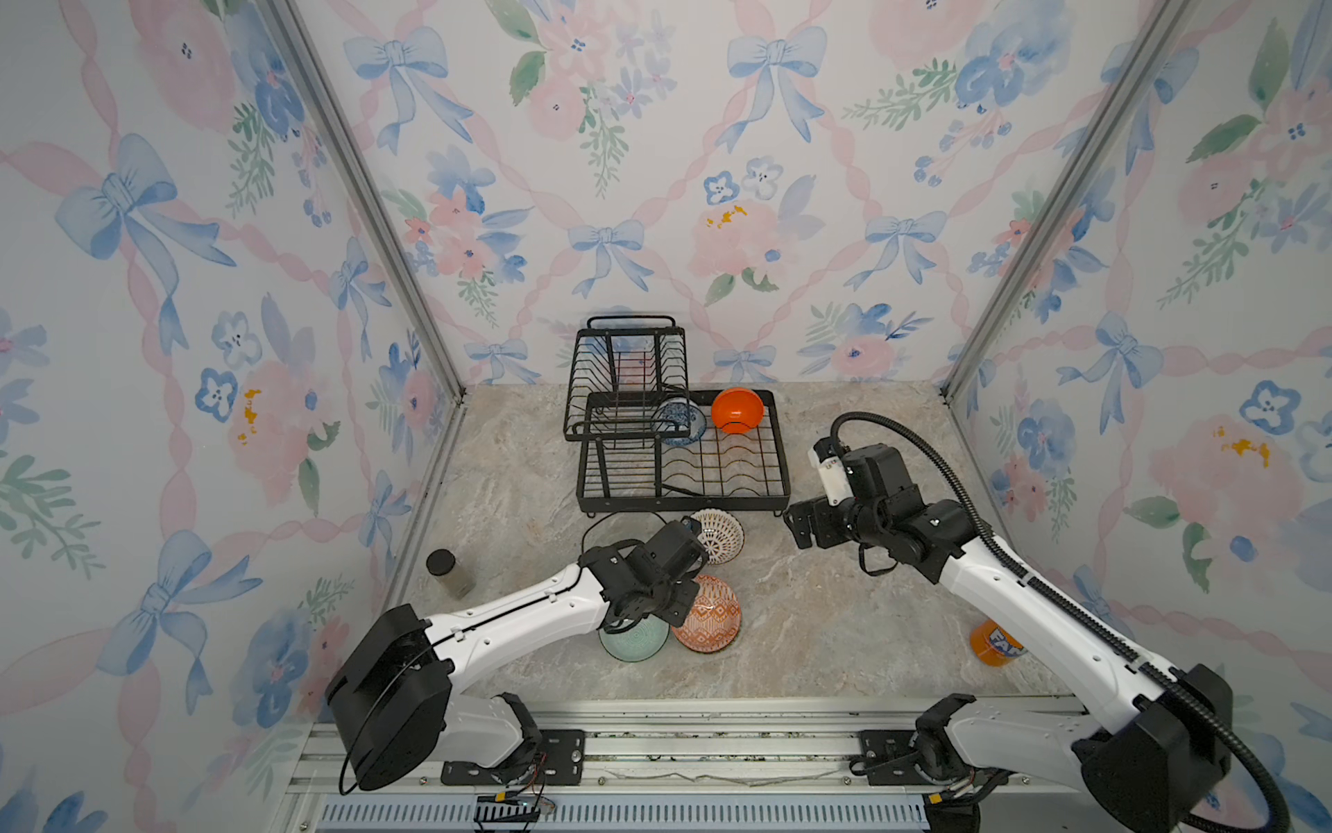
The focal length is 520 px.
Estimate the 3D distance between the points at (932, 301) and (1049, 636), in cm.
81.0
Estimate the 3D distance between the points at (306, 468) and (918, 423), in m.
1.166
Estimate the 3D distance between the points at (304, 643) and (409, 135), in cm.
80.1
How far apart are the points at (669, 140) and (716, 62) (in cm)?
12.8
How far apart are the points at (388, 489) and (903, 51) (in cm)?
113.3
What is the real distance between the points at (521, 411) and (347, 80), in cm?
64.1
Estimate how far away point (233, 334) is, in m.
0.619
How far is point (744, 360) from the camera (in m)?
1.214
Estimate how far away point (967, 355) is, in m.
1.170
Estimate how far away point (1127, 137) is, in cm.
79.3
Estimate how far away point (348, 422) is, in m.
0.859
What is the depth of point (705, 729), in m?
0.789
